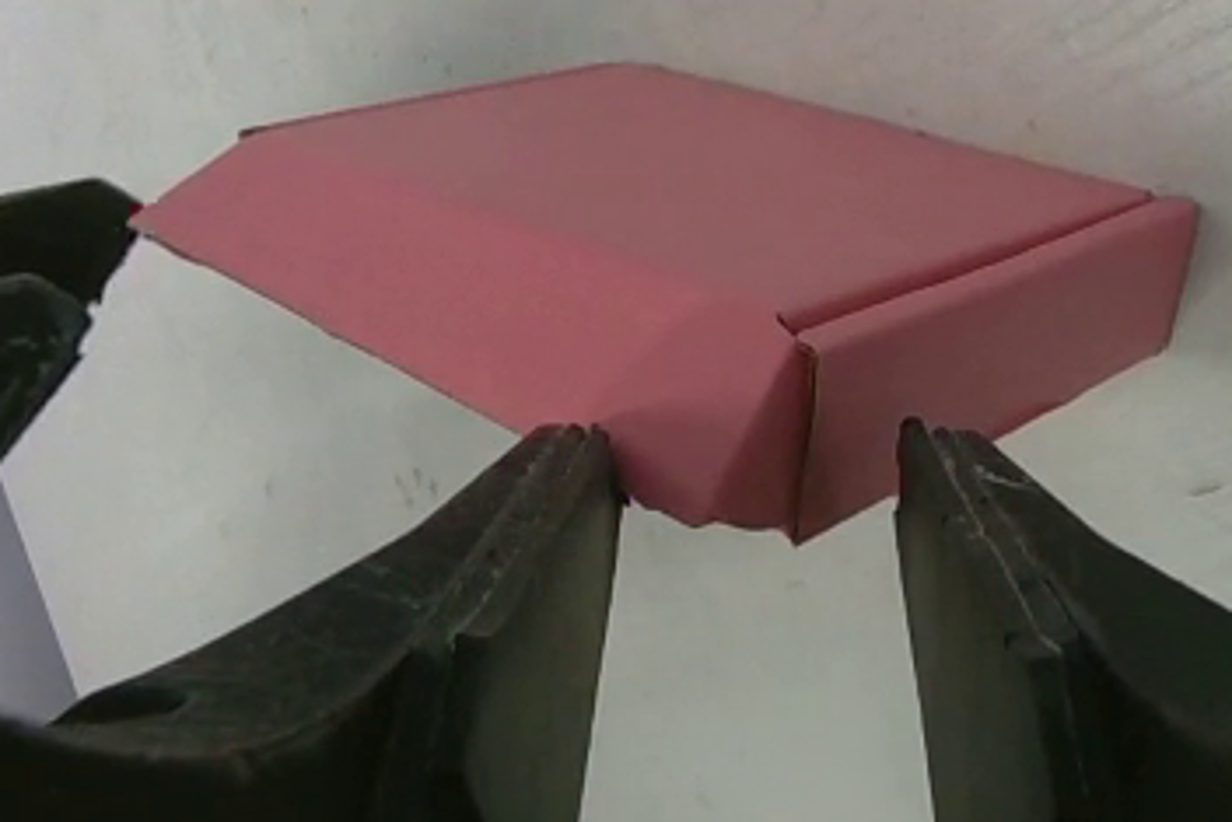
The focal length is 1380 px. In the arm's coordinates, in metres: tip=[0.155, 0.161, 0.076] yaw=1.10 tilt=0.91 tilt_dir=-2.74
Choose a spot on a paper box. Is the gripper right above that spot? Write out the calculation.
Paper box: pixel (747, 281)
Going straight down, the gripper lands at: (739, 399)
Error right in the image ≈ -0.004 m
Error up in the image ≈ 0.010 m
Image right, in the arm's axes = (cos(yaw), sin(yaw)) = (cos(1.10), sin(1.10)) = (0.454, 0.891)
Image up, in the arm's axes = (-sin(yaw), cos(yaw)) = (-0.891, 0.454)
Move = error right × image right + error up × image up = -0.004 × (0.454, 0.891) + 0.010 × (-0.891, 0.454) = (-0.011, 0.001) m
Goal = tip + move = (0.155, 0.161) + (-0.011, 0.001) = (0.144, 0.162) m
Distance to move = √((-0.011)² + 0.001²) = 0.011 m
Lined up (within 0.02 m)? 0.011 < 0.02, so yes
